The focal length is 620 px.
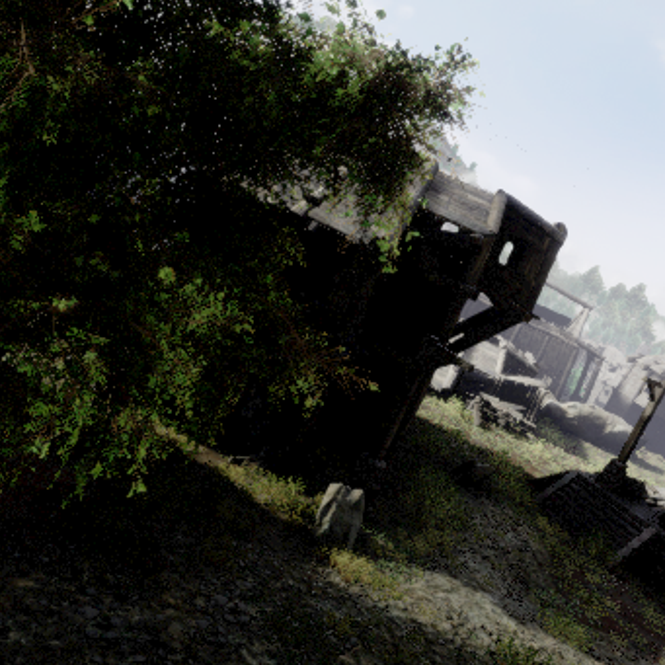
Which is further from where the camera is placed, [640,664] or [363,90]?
[640,664]

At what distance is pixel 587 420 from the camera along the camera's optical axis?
40.1 m

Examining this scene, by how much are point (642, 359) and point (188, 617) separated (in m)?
47.4

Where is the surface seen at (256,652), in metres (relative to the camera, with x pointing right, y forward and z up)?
(-1.15, 9.71, -4.95)

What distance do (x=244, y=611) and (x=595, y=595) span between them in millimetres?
12358

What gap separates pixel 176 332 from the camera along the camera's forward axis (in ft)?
15.3

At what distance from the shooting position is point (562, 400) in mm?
52153

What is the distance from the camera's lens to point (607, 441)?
4027cm

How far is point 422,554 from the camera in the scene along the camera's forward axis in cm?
1582

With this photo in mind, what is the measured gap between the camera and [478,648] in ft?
40.9

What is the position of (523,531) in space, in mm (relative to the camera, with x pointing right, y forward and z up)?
(6488, 20748, -6726)

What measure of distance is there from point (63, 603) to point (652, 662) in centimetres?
1470

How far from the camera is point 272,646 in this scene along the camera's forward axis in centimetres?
1000

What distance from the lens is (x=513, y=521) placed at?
21165 mm

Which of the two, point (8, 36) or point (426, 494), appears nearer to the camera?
point (8, 36)

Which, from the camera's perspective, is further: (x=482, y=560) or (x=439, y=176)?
(x=439, y=176)

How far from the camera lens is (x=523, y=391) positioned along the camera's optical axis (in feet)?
124

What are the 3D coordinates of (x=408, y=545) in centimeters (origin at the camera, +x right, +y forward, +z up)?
(199, 1594, -547)

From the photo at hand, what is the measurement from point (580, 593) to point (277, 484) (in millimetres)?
9999

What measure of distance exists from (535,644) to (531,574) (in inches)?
173

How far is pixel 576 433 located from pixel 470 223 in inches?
1085

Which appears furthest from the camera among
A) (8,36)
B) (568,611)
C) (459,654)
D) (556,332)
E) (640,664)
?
(556,332)

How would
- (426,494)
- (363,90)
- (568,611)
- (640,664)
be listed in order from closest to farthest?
(363,90) < (640,664) < (568,611) < (426,494)
